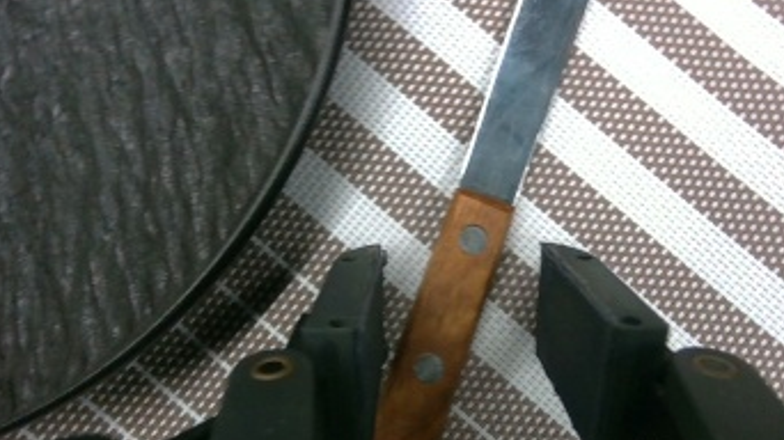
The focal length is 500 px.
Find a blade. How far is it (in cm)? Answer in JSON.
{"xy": [505, 154], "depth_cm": 11.3}
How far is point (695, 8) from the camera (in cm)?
11.9
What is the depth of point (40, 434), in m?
0.114
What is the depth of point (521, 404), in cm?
11.6
